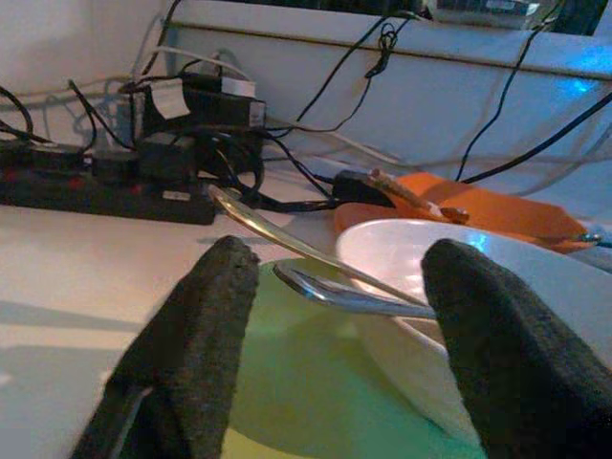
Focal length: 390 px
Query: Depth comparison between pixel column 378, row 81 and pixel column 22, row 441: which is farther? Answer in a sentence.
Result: That's pixel column 378, row 81.
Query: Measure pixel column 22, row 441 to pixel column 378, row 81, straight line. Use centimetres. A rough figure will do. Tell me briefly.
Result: Close to 51 centimetres.
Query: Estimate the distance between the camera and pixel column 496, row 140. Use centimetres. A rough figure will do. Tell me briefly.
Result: 48 centimetres or so.
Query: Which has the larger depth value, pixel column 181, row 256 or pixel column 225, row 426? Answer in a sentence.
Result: I think pixel column 181, row 256.
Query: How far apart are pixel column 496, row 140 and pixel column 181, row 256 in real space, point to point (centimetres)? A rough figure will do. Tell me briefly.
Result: Around 39 centimetres, point to point.
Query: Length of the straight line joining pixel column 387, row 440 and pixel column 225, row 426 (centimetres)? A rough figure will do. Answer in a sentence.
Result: It's about 11 centimetres.
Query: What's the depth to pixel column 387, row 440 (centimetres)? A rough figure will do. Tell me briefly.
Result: Roughly 16 centimetres.
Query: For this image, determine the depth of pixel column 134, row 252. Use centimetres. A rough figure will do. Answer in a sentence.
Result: Pixel column 134, row 252 sits about 31 centimetres away.
